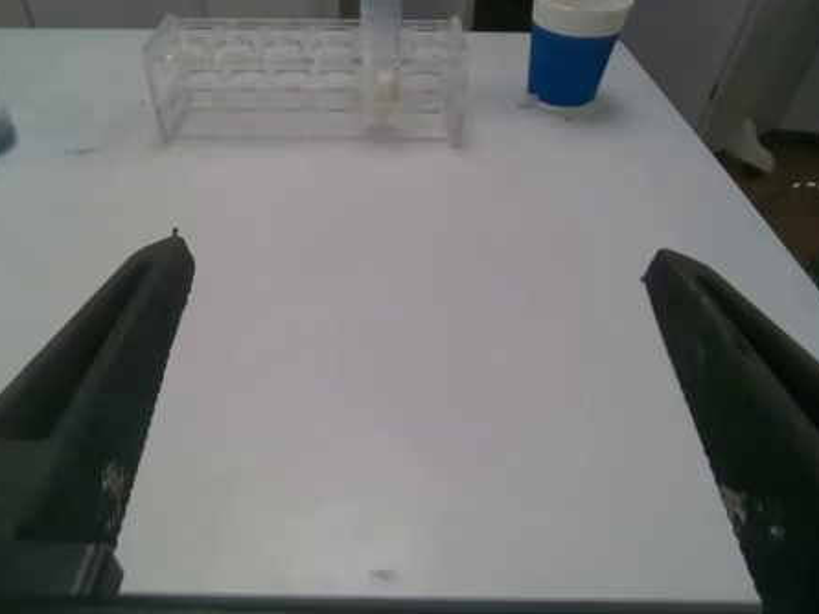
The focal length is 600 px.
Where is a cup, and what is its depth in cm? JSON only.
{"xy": [576, 28], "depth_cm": 45.9}
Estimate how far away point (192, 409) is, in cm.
29.2
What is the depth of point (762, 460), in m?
0.080
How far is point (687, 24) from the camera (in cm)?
143.1
